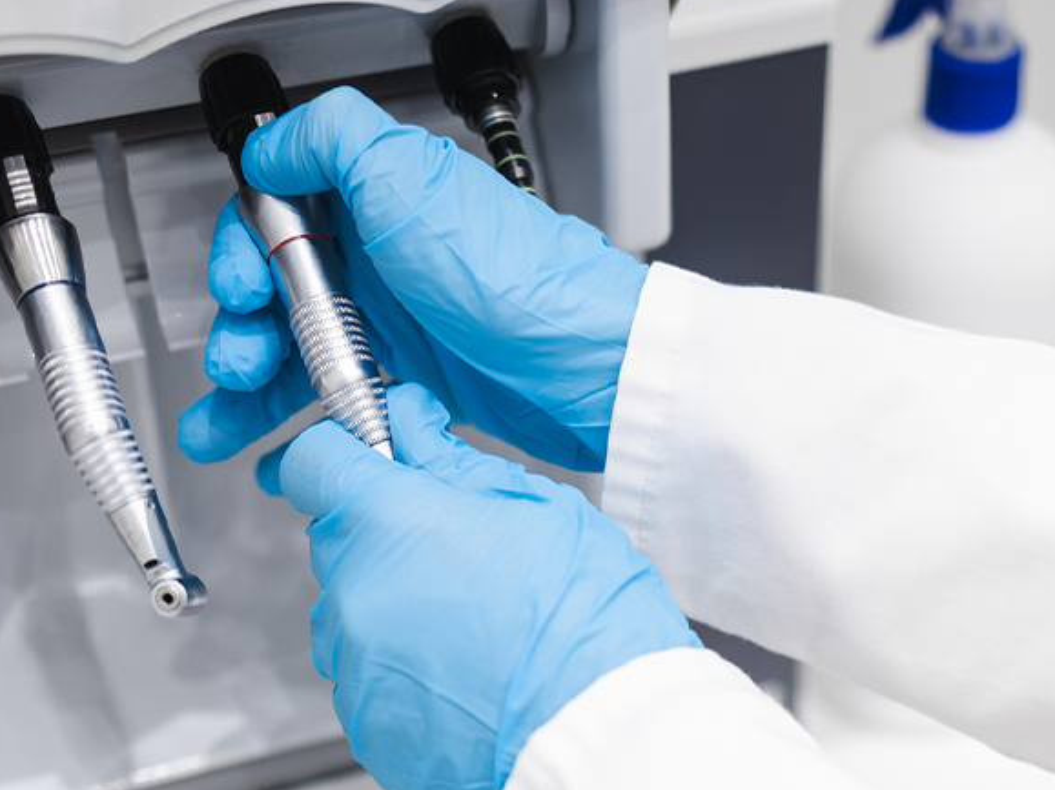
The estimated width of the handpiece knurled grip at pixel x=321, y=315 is 1.9cm.
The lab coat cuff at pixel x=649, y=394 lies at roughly 76.0cm from the camera.
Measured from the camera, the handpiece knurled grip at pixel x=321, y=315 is 69.3cm away.
